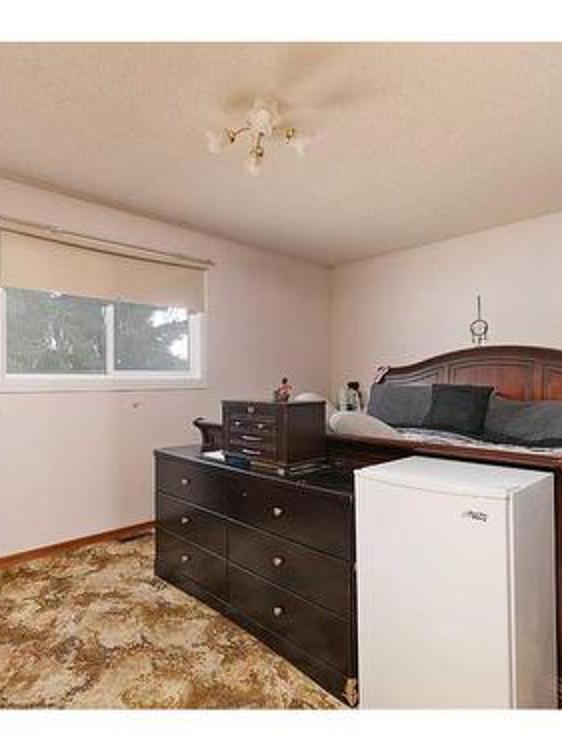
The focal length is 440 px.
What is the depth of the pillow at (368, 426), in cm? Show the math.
Opposite edges: (328, 424), (398, 431)
Actual span ~ 31.0 cm
Apparent span = sqrt((398 - 328)**2 + (431 - 424)**2) = 70 px
Distance from the camera = focal length * actual span / apparent span = 440 * 31.0 / 70 = 194.9 cm
